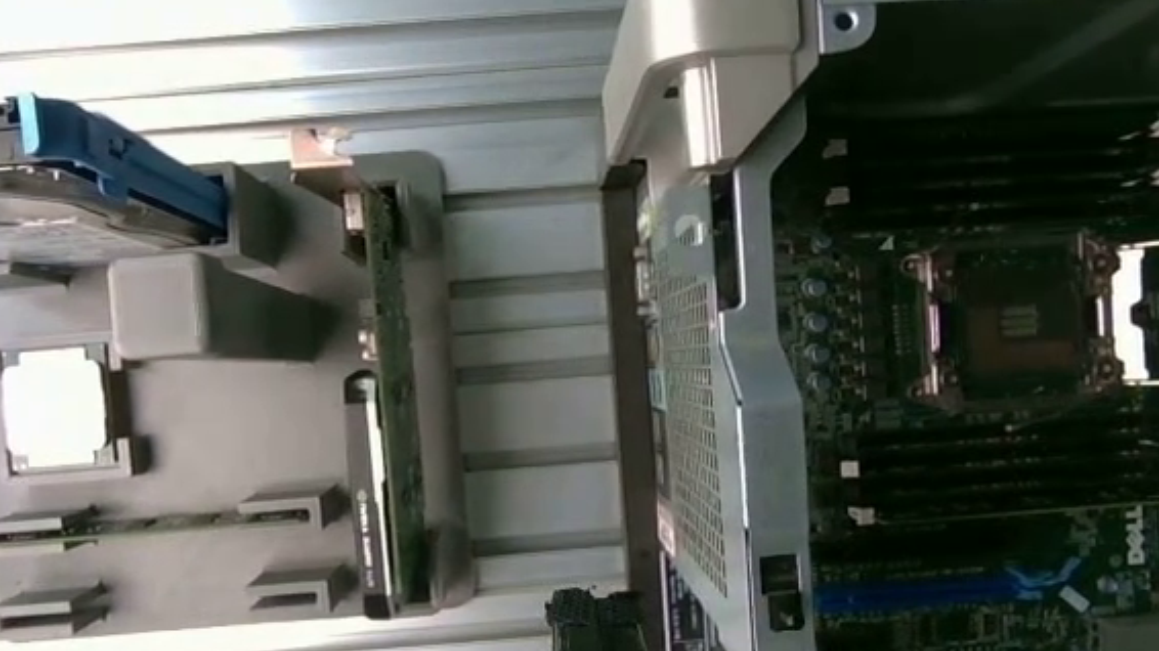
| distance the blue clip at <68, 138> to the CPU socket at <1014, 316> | 36.5 cm |
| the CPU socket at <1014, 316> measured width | 8.3 cm |
